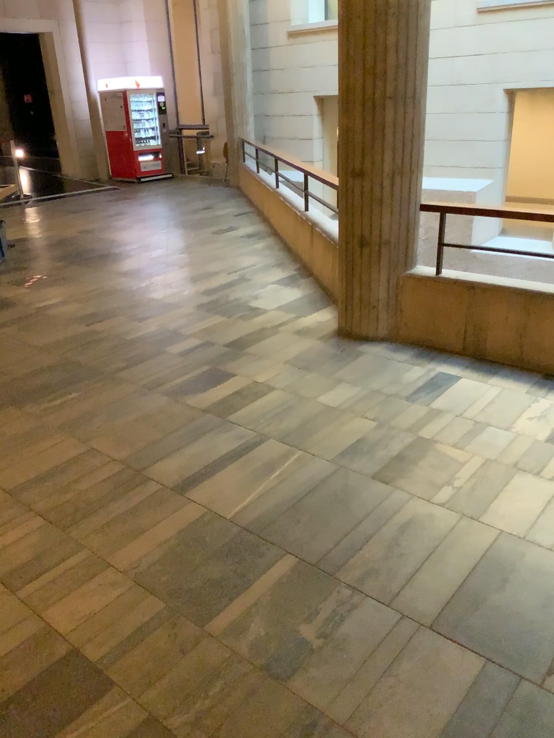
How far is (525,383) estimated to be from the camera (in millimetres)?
3545

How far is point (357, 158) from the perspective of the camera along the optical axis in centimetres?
376

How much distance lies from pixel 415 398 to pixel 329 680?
189 cm

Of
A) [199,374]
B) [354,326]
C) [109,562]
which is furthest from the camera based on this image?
[354,326]

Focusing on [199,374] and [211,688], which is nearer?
[211,688]

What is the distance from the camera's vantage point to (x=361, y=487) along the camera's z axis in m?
2.69

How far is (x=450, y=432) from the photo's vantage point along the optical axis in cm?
307

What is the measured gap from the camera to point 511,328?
372cm

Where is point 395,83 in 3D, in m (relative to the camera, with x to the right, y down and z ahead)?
(0.71, -1.64, 3.62)

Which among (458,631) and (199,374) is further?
(199,374)

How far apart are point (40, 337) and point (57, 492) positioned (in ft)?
6.99

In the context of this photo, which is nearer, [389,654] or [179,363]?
[389,654]

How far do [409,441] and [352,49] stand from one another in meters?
2.28

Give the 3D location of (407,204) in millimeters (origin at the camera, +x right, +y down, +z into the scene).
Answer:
(857, -1023, 4008)

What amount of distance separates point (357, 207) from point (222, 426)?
1.66m

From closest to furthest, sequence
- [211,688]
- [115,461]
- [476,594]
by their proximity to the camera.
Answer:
[211,688] < [476,594] < [115,461]

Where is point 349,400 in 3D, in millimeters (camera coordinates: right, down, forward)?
(412, 224, 3441)

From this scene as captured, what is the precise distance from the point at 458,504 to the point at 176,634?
1250mm

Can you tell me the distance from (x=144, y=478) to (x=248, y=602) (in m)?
0.93

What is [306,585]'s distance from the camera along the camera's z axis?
7.09 feet

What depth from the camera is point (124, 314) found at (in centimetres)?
492

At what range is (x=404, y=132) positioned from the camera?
12.6 feet

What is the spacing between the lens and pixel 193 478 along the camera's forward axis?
9.18 feet
